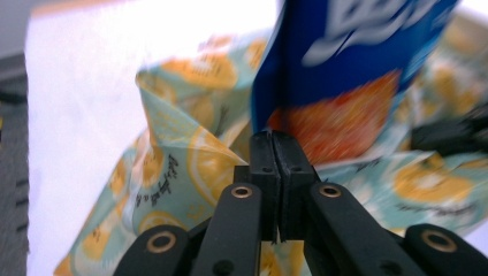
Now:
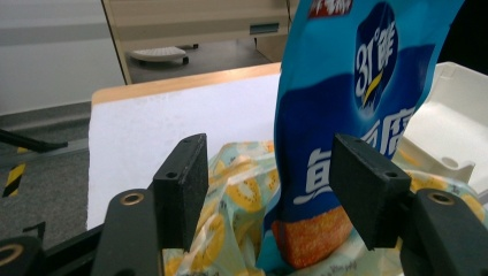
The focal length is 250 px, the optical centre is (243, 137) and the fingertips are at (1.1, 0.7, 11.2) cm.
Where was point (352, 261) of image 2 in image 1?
[374, 159]
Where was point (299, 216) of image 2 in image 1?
[317, 93]
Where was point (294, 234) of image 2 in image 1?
[305, 130]
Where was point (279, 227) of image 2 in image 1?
[281, 119]
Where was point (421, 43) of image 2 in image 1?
out of view
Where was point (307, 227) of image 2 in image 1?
[327, 115]
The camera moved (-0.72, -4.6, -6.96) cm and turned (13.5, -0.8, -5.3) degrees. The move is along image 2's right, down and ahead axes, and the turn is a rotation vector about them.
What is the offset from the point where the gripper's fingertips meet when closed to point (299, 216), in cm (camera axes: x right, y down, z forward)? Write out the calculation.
Match in image 1: (317, 93)
Lens distortion: small
With the camera's turn undone = (317, 93) rotated by (-13.5, 0.8, 5.3) degrees = (321, 159)
Disparity in y = 159 - 216 = -57 px
Pixels from centre = 159 - 137 = 22 px
Depth = (focal length * move down - pixels from centre * move ahead) / disparity = (250 * (-4.6) - 22 * (-6.96)) / (-57) = (-1150 - (-153.12)) / (-57) = -996.88 / (-57) = 17.5 cm
Right of the camera = (x - centre x) * depth / focal length = (299 - 243) * 17.5 / 250 = 3.9 cm
Down from the camera = (y - centre y) * depth / focal length = (216 - 137) * 17.5 / 250 = 5.5 cm
Offset = (right, down, depth) - fingertips = (3.9, 5.5, 17.5) - (1.1, 0.7, 11.2) = (2.8, 4.8, 6.3) cm
Is that point where the fingertips would close? no
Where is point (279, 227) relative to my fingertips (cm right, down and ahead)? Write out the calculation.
Match in image 1: (281, 119)
Lens distortion: small
With the camera's turn undone = (281, 119) rotated by (-13.5, 0.8, 5.3) degrees = (284, 182)
Disparity in y = 182 - 227 = -45 px
Pixels from centre = 182 - 137 = 45 px
Depth = (focal length * move down - pixels from centre * move ahead) / disparity = (250 * (-4.6) - 45 * (-6.96)) / (-45) = (-1150 - (-313.2)) / (-45) = -836.8 / (-45) = 18.6 cm
Right of the camera = (x - centre x) * depth / focal length = (279 - 243) * 18.6 / 250 = 2.7 cm
Down from the camera = (y - centre y) * depth / focal length = (227 - 137) * 18.6 / 250 = 6.7 cm
Offset = (right, down, depth) - fingertips = (2.7, 6.7, 18.6) - (1.1, 0.7, 11.2) = (1.6, 6.0, 7.4) cm
Is that point where the fingertips would close? no
